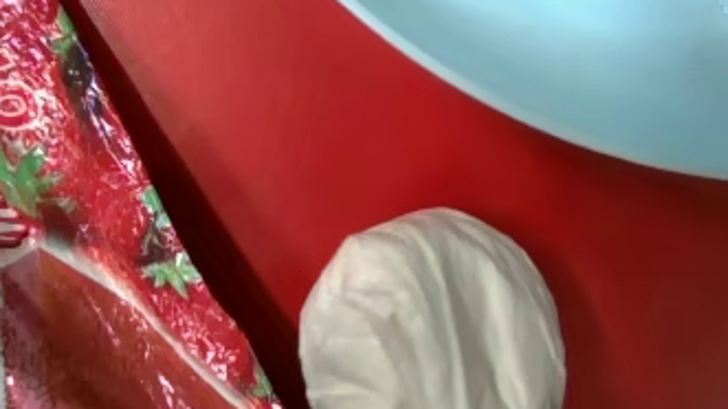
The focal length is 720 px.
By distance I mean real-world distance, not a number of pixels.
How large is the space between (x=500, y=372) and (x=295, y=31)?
0.06 meters

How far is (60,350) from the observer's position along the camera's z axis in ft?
0.36

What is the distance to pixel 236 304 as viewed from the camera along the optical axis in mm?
120

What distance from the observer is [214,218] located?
0.12m

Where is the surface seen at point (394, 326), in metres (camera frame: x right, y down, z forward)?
(0.004, 0.016, 0.096)

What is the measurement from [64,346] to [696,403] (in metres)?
0.10

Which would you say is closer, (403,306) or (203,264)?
(403,306)

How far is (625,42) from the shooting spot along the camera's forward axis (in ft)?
0.36

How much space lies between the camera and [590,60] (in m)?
0.11

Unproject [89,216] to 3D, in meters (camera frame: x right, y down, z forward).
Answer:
(-0.042, 0.002, 0.112)

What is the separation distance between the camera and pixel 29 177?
111 mm

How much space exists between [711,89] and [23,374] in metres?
0.11

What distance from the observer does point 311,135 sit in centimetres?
11.7

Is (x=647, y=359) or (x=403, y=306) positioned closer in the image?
(x=403, y=306)

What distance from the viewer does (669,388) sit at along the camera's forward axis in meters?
0.12

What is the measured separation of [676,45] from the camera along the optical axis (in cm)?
11.0

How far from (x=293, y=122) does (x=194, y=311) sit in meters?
0.03

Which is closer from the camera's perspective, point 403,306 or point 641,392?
point 403,306

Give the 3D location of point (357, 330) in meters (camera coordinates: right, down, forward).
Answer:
(-0.001, 0.017, 0.098)

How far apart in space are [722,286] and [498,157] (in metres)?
0.04

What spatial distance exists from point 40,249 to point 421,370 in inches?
2.39
